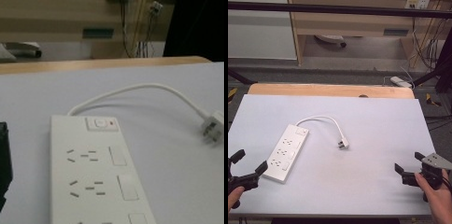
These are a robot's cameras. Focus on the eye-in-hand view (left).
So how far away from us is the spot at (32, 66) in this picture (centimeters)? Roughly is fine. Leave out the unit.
54
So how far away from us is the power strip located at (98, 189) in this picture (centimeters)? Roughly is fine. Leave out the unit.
23
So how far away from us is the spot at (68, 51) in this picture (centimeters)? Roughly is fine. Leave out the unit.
209
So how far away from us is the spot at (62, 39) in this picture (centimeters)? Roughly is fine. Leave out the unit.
158
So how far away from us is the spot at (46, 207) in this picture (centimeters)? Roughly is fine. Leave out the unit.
24
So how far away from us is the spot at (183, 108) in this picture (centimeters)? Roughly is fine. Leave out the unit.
45
